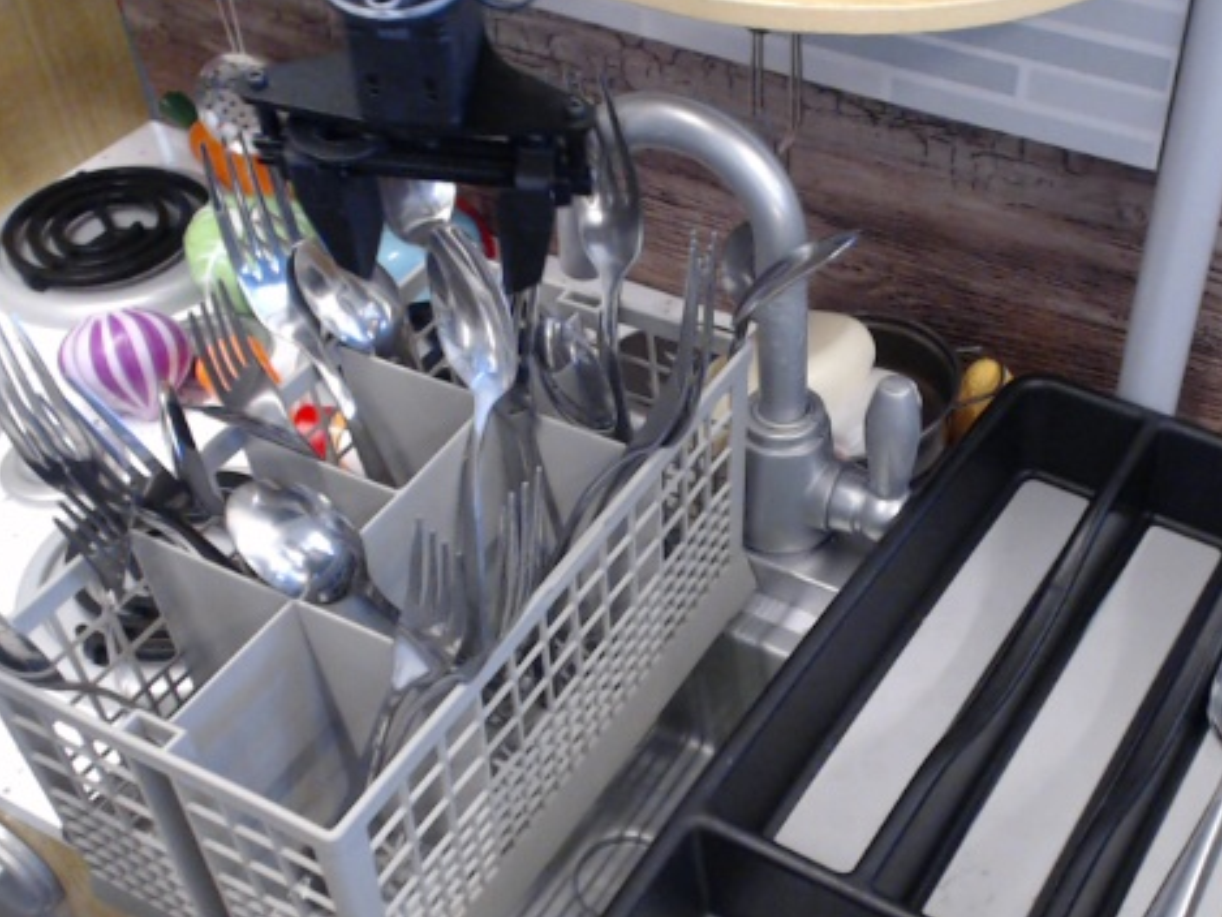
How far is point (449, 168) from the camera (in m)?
0.471
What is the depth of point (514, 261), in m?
0.491
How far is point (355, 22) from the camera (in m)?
0.410
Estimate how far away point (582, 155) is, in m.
0.466
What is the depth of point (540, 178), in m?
0.462
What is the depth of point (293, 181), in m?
0.467
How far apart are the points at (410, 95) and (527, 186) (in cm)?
4.2
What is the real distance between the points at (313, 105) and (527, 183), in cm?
6.3
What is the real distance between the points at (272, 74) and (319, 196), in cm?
3.6
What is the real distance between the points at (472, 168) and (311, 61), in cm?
5.4
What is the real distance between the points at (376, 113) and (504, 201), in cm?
4.4
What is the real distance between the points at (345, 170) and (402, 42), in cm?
5.8
